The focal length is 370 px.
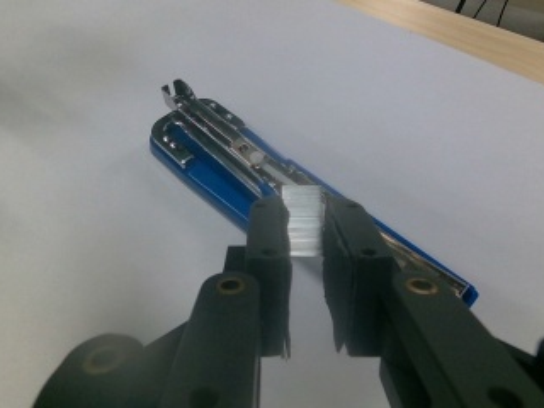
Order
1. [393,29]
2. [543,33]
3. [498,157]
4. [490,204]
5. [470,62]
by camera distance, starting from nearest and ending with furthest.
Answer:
[490,204]
[498,157]
[470,62]
[393,29]
[543,33]

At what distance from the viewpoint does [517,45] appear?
35.6 cm

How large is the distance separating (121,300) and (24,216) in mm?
93

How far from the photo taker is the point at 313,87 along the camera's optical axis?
11.55 inches

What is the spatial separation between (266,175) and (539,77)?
28.6 cm

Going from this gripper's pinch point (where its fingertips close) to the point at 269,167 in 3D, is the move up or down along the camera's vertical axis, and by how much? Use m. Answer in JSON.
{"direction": "up", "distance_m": 0.026}

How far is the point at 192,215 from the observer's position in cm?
22.5

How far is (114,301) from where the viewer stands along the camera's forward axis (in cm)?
19.4

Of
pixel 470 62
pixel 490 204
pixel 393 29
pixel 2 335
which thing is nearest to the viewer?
pixel 2 335

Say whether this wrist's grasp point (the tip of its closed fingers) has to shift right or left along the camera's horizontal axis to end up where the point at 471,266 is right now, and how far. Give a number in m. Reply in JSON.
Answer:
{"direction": "right", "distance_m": 0.099}

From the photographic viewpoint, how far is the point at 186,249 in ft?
0.69

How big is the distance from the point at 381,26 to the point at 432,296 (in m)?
0.34

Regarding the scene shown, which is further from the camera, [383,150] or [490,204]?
[383,150]

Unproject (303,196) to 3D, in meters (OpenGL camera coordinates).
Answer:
(0.008, 0.002, -0.095)

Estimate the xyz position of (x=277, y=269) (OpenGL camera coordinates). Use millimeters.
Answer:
(1, -13, -76)

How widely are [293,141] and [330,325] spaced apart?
0.13m

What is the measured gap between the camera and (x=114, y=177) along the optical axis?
24.5 centimetres

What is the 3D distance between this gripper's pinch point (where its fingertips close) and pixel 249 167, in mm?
99

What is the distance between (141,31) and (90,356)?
36.5 cm

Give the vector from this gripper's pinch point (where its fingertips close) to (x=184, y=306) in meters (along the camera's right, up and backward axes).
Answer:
(-0.054, -0.047, -0.079)

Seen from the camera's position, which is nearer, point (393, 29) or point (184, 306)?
point (184, 306)

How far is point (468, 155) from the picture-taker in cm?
24.5

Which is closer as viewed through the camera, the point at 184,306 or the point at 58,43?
the point at 184,306

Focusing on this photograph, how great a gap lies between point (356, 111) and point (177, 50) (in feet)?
0.57

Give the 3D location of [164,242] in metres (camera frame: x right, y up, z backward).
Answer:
(-0.063, -0.022, -0.214)

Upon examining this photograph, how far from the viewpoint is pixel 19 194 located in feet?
0.79

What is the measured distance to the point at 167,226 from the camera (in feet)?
0.72
